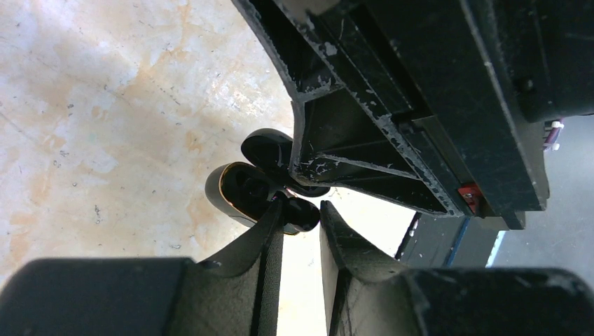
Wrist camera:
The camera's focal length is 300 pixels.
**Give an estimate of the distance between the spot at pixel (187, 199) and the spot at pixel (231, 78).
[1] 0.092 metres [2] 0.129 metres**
[1] 0.092 metres

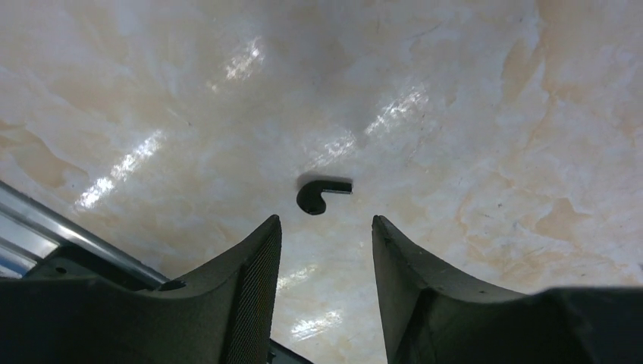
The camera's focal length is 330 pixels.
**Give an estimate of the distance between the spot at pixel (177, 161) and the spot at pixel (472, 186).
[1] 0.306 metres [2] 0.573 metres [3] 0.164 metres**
[3] 0.164 metres

